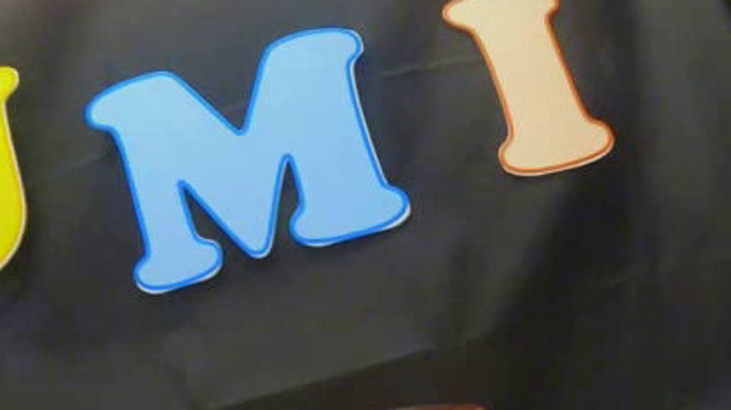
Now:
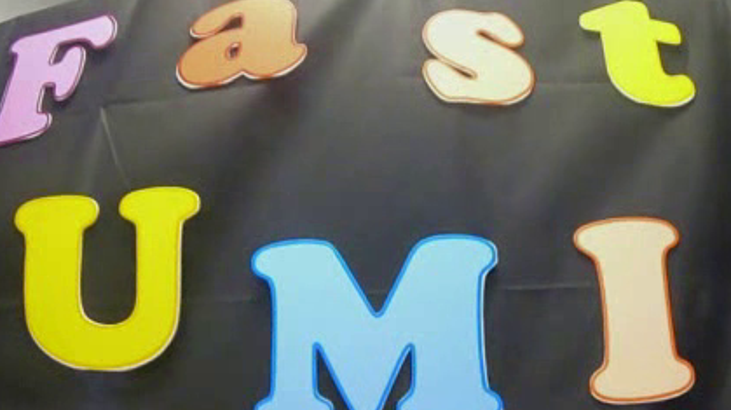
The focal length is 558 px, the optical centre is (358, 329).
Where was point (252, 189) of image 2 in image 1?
[73, 50]
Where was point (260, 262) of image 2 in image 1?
[96, 113]
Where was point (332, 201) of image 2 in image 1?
[163, 34]
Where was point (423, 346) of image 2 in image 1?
[301, 153]
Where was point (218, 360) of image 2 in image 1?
[82, 234]
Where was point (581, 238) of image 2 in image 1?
[451, 13]
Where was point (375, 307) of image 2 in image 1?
[237, 125]
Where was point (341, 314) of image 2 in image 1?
[199, 143]
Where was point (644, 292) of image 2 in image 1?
[535, 57]
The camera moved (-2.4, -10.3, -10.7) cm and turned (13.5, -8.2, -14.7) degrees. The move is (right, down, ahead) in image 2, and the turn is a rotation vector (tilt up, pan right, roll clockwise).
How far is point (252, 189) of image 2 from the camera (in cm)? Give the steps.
Match in image 1: (73, 50)
Lens distortion: too large to triangulate
Depth ≈ 81.9 cm
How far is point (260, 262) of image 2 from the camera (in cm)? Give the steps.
Match in image 1: (96, 113)
Lens distortion: too large to triangulate
Depth ≈ 80.7 cm
